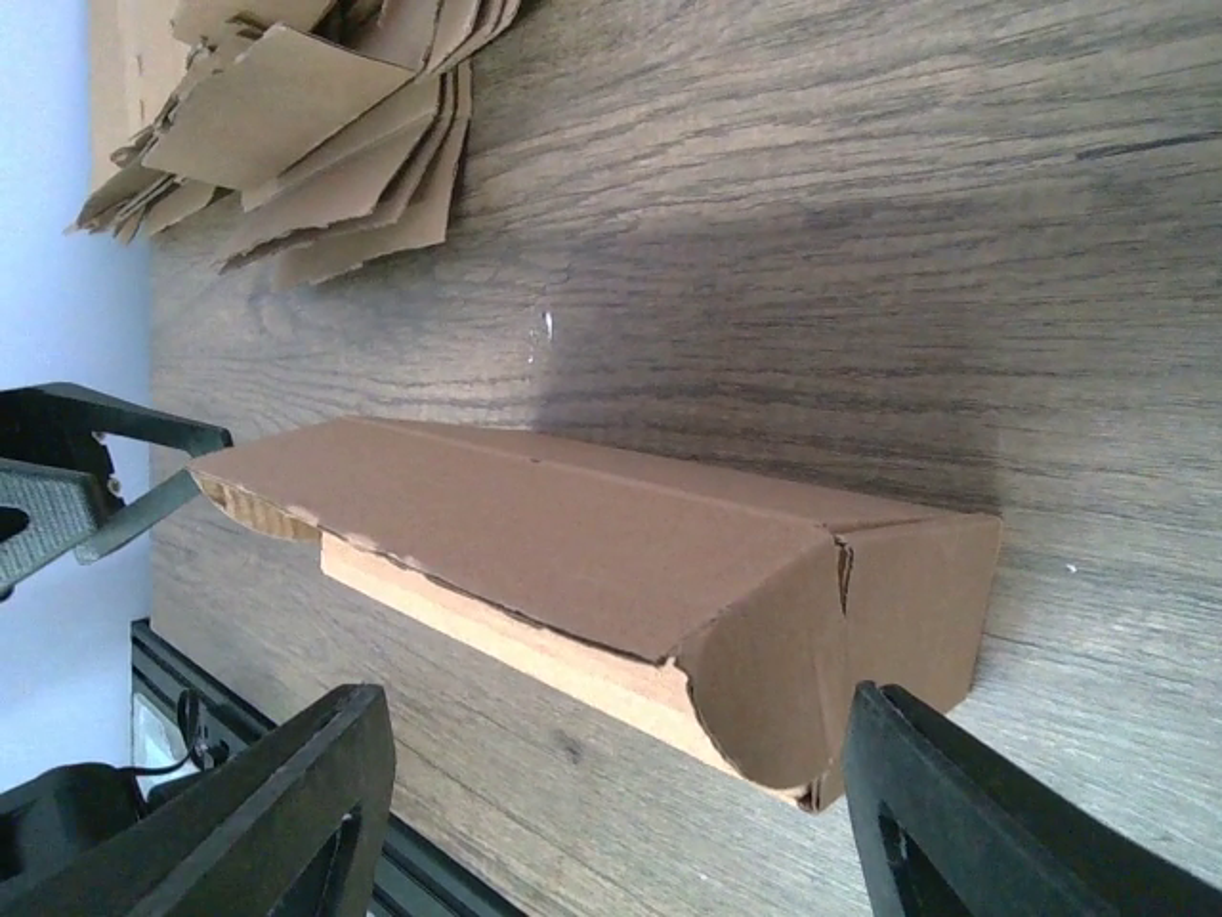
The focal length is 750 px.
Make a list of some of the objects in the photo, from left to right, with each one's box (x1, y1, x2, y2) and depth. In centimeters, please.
cardboard piece: [141, 180, 218, 237], 51.2 cm
cardboard piece: [143, 25, 411, 189], 35.3 cm
cardboard piece: [242, 78, 441, 210], 34.2 cm
cardboard piece: [273, 65, 472, 290], 33.5 cm

